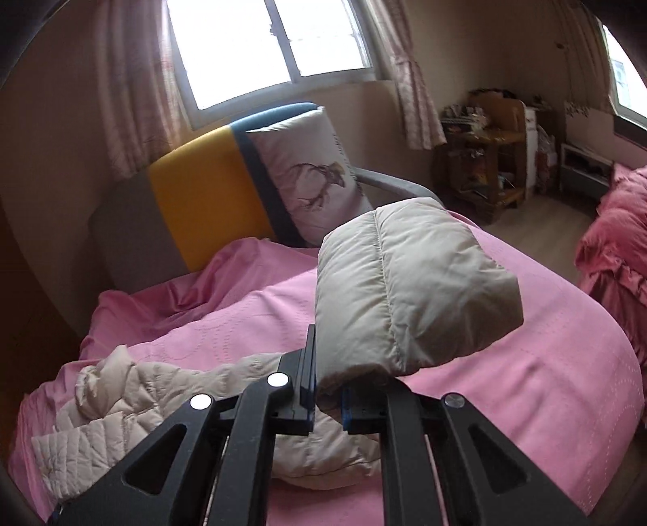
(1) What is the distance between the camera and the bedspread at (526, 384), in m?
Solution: 0.186m
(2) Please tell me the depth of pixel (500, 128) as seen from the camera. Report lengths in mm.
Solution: 1223mm
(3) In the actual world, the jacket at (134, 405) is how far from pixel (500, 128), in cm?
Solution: 218.7cm
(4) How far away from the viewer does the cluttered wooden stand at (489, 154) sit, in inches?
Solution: 46.0in
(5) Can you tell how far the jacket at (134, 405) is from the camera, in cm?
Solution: 24.9cm
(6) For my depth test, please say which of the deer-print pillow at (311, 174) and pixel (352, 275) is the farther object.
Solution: The deer-print pillow at (311, 174)
